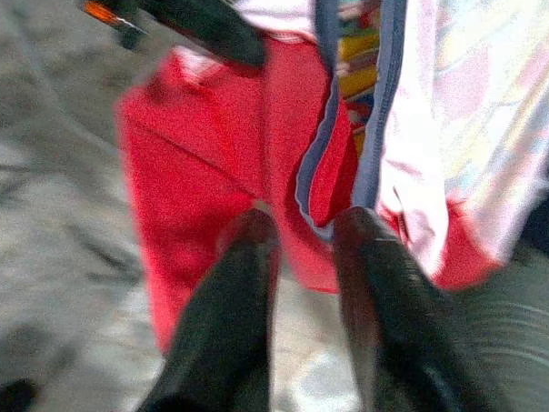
Which is the closer of the two, pixel <122, 264> or pixel <271, 5>?
[A] pixel <271, 5>
[B] pixel <122, 264>

A

What is the distance between the camera and pixel <293, 46>?
[A] 0.052 meters
[B] 0.217 meters
[C] 0.443 meters
[D] 0.106 meters

B

What's the distance to pixel <215, 47> from the camera position?
[A] 0.205 meters
[B] 0.420 meters
[C] 0.100 meters
[D] 0.049 meters

A

How far away does pixel <198, 39> sit from the point where this was shot?
[A] 0.109 meters
[B] 0.199 meters

B

Range to pixel <339, 1>?
[A] 0.100 meters
[B] 0.142 meters
[C] 0.203 meters

C

